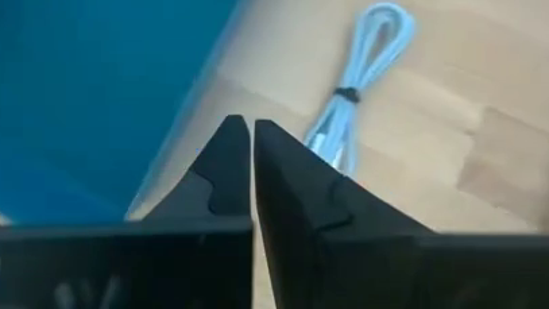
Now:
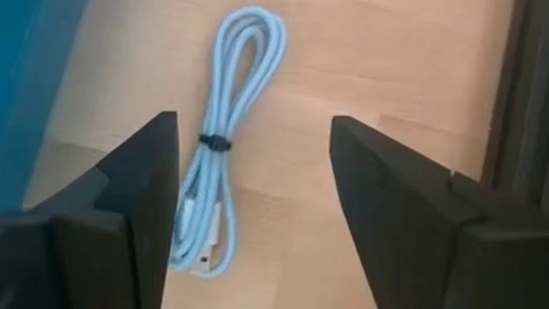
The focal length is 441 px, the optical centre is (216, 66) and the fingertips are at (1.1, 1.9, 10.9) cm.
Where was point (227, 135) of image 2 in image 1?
[358, 91]
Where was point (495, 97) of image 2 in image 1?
out of view
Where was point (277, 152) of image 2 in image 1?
[390, 119]
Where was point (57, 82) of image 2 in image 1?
[231, 34]
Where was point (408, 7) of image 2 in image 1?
[519, 25]
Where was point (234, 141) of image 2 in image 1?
[362, 97]
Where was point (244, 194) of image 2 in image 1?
[363, 144]
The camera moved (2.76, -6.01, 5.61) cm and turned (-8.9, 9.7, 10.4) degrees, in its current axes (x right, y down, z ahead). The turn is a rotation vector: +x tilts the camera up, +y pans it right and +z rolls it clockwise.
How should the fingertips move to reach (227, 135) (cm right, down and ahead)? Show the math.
In image 1: (358, 91)
Lens distortion: small
With the camera's turn undone = (358, 91) rotated by (8.9, -9.7, -10.4) degrees = (276, 4)
Shift in y = 4 − 135 = -131 px
Pixels from centre = 4 − 66 = -62 px
Depth = (focal length × move down − pixels from centre × move ahead) / shift = (441 × (-6.01) − (-62) × 5.61) / (-131) = (-2650.41 − (-347.82)) / (-131) = -2302.59 / (-131) = 17.6 cm
Right of the camera = (x − centre x) × depth / focal length = (227 − 216) × 17.6 / 441 = 0.4 cm
Down from the camera = (y − centre y) × depth / focal length = (135 − 66) × 17.6 / 441 = 2.8 cm
Offset = (right, down, depth) − fingertips = (0.4, 2.8, 17.6) − (1.1, 1.9, 10.9) = (-0.7, 0.9, 6.7) cm
Between the fingers? no
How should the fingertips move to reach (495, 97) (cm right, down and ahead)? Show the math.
In image 1: out of view, so can't triangulate
Depth by eye ≈ 19.8 cm
Right of the camera ≈ 12.7 cm
Down from the camera ≈ 1.4 cm
Offset = (right, down, depth) − fingertips = (12.7, 1.4, 19.8) − (1.1, 1.9, 10.9) = (11.6, -0.5, 8.9) cm
Between the fingers? no
